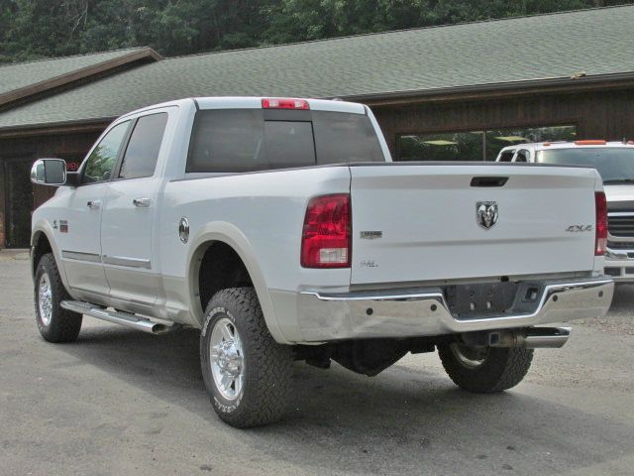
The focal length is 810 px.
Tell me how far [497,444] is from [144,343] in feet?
13.7

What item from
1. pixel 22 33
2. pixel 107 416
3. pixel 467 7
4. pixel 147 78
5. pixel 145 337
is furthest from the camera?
pixel 22 33

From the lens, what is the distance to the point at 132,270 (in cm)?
619

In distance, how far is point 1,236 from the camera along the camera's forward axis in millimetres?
22734

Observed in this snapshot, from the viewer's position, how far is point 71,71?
83.7 ft

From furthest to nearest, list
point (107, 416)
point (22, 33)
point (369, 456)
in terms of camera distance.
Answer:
point (22, 33) > point (107, 416) > point (369, 456)

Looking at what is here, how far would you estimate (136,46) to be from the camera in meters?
47.5

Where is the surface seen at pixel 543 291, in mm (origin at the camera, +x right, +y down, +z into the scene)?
(1332, 312, 4781)

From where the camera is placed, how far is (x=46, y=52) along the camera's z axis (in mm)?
50438

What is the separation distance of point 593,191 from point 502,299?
3.15 feet

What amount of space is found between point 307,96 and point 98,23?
36.4 m

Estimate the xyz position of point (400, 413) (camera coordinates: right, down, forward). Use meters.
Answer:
(0.56, 1.16, 5.40)

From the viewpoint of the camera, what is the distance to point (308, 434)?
490cm

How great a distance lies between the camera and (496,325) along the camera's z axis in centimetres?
464

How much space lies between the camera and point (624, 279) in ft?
31.5

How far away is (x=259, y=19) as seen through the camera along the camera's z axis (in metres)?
48.0

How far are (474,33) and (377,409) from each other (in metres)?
16.9

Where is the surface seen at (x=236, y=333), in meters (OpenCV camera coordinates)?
(-0.50, 0.59, 4.99)

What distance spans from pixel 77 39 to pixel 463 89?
40603 millimetres

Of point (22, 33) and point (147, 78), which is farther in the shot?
point (22, 33)

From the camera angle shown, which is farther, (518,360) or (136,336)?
(136,336)

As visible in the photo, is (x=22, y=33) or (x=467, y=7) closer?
(x=467, y=7)

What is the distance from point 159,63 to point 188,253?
2326 cm
